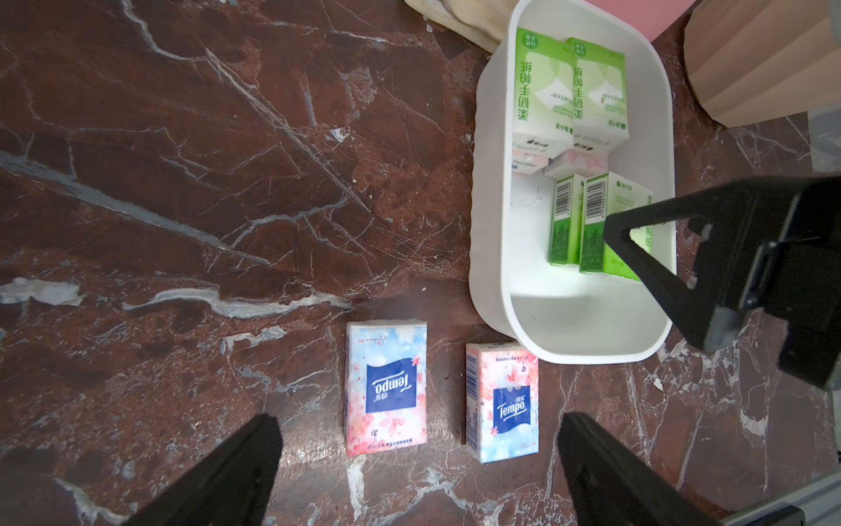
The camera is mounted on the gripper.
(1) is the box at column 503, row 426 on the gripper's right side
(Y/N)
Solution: Y
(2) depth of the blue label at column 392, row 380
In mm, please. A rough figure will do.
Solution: 185
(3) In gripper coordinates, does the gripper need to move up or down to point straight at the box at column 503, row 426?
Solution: down
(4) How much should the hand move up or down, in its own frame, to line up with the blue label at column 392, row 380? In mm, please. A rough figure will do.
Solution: down 58
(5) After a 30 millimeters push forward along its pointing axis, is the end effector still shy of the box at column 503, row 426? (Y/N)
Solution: Y
